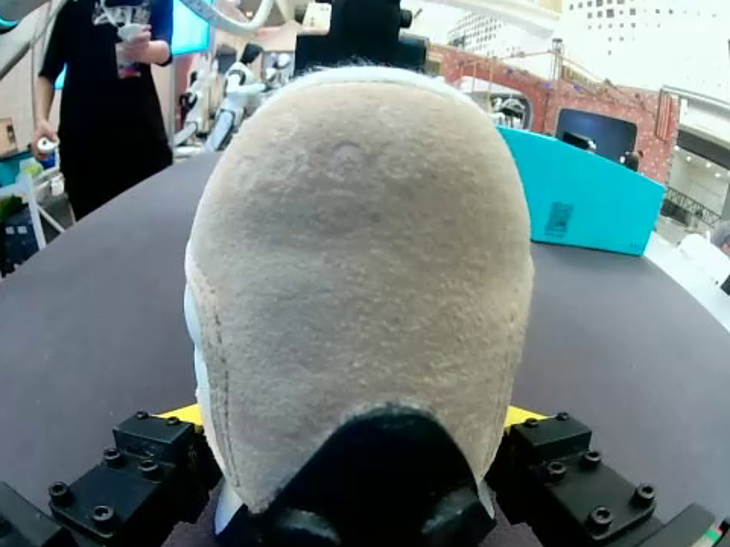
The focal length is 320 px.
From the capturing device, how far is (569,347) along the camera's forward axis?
0.203 meters

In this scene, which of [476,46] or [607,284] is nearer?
[607,284]

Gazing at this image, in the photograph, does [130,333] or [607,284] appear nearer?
[130,333]

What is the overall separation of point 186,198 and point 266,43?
20.200 feet

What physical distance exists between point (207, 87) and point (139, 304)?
487.8cm

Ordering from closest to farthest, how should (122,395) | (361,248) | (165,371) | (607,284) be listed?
1. (361,248)
2. (122,395)
3. (165,371)
4. (607,284)

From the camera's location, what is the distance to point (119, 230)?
30.7cm

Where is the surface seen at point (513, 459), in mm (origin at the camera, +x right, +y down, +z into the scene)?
(43, 53, 73)

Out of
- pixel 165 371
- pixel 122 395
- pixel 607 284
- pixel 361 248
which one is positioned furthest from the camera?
pixel 607 284

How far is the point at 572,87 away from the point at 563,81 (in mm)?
207

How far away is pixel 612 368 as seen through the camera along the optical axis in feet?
0.597

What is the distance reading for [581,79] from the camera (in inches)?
160.62

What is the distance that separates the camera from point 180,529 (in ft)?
0.257

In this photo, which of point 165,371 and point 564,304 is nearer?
point 165,371

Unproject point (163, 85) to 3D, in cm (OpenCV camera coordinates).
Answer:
(-237.0, -227.7, 277.4)

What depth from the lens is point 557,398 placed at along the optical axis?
0.521ft

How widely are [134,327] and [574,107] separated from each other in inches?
263.40

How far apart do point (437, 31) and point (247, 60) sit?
496.5cm

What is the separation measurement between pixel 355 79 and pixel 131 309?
22.7 cm

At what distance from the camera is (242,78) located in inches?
92.99

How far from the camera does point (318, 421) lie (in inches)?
2.01

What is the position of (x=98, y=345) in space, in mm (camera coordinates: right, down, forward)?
(-174, 46, 152)

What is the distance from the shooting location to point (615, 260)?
1.259ft
